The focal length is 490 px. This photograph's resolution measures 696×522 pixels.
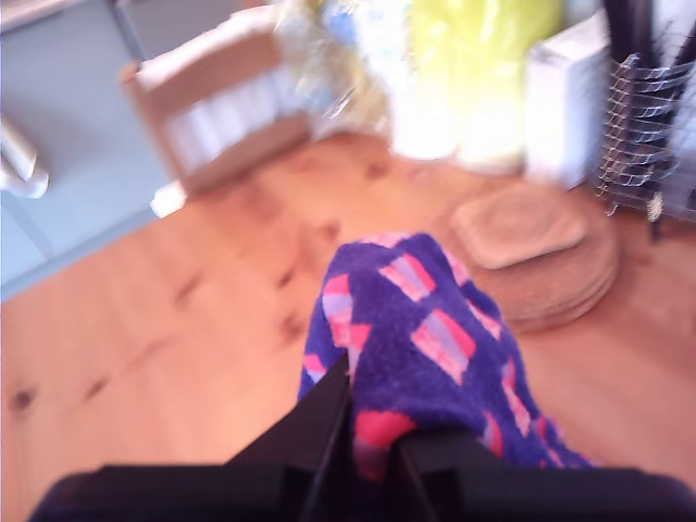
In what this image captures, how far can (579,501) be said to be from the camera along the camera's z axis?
0.173 feet

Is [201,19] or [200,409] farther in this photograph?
[201,19]

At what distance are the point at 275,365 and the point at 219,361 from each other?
0.205ft

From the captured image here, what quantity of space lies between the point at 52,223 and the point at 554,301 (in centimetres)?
190.3

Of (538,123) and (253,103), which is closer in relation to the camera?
(538,123)

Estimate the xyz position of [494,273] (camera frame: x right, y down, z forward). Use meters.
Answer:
(0.127, 0.009, 0.449)

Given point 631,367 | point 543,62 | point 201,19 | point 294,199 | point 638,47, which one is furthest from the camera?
point 201,19

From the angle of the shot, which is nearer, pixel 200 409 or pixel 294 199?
pixel 200 409

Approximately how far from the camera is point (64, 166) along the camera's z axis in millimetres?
1757

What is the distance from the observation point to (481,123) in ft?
1.955

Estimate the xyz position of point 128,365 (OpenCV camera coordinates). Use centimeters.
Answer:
(-23.6, 10.6, 51.4)

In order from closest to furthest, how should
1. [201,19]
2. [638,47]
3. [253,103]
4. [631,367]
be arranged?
[631,367] → [638,47] → [253,103] → [201,19]

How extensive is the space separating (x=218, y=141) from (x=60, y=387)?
0.424 meters

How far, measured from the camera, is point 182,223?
698 millimetres

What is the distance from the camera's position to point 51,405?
498mm

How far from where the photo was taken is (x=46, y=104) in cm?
164.3

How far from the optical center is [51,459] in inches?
17.64

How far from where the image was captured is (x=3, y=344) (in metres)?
0.587

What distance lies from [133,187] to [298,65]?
4.675 feet

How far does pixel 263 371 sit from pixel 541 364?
24.8 centimetres

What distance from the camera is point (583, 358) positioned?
40.4 centimetres

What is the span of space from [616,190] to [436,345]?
1.604 feet

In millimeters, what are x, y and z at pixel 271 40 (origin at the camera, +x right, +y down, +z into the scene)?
(-127, -336, 745)
